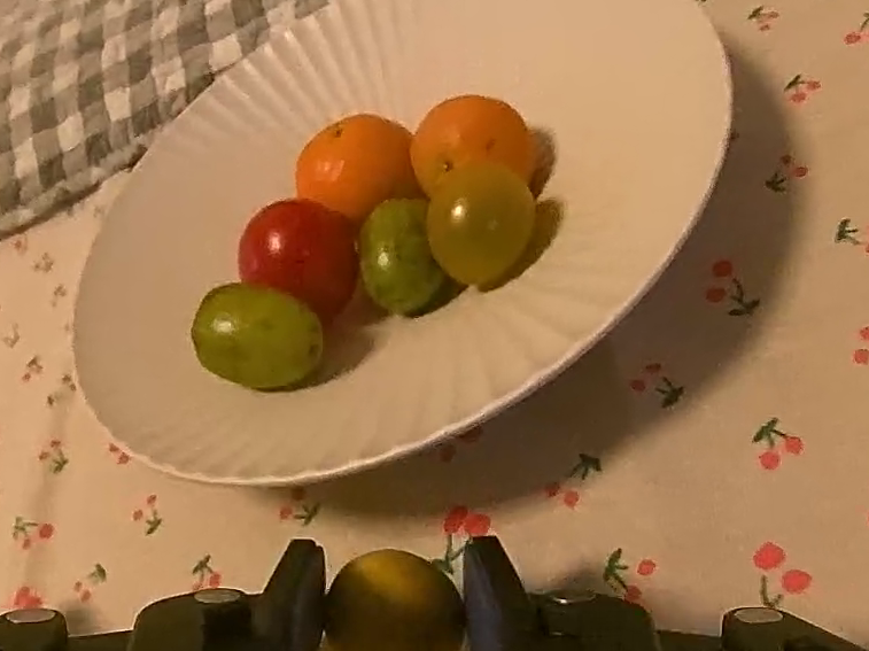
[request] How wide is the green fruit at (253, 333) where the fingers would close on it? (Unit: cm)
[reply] 3.6 cm
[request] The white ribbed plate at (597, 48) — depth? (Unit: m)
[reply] 0.249 m
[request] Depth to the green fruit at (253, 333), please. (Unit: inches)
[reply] 8.6 in
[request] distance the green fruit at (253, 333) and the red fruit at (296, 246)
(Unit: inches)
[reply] 1.3 in
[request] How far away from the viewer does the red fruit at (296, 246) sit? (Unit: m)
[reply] 0.240 m
